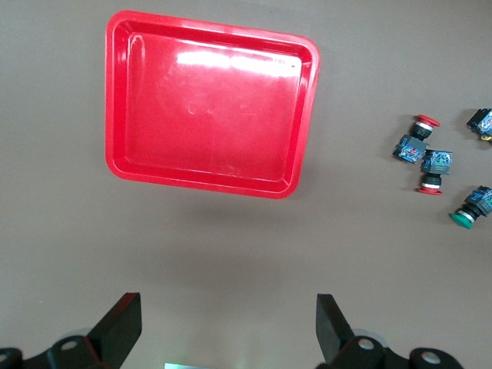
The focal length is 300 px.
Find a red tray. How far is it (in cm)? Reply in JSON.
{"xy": [209, 100], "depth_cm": 50.3}
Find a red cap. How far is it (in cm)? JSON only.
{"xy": [427, 121], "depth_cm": 48.8}
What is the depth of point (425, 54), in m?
0.486
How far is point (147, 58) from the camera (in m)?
0.484
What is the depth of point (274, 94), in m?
0.502
